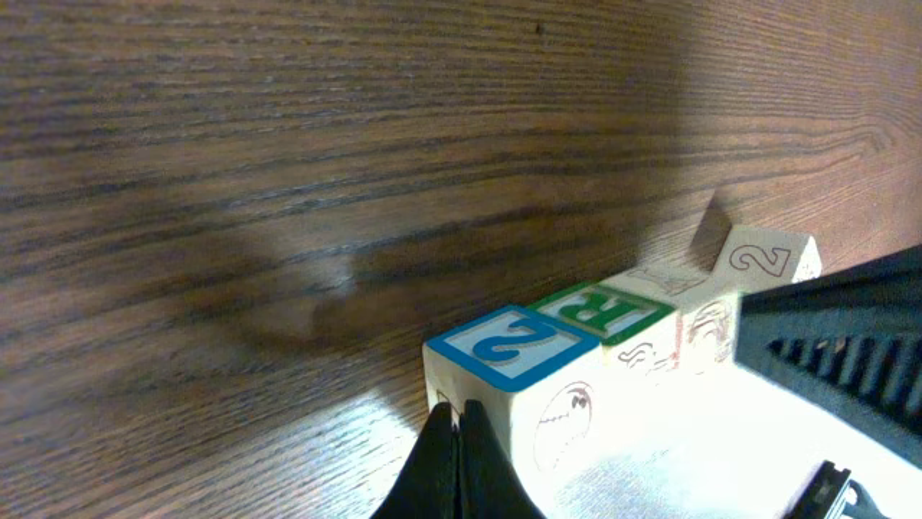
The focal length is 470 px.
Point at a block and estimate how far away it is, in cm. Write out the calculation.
Position in the image: (770, 258)
Edges: (718, 255), (820, 268)
Apparent size = sqrt((820 - 718)^2 + (268 - 255)^2) = 103 px
Real size ≈ 4.5 cm
Depth = focal length * real size / apparent size = 470 * 4.5 / 103 = 20.5 cm
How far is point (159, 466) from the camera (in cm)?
7.8
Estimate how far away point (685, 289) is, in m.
0.134
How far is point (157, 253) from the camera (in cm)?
7.2
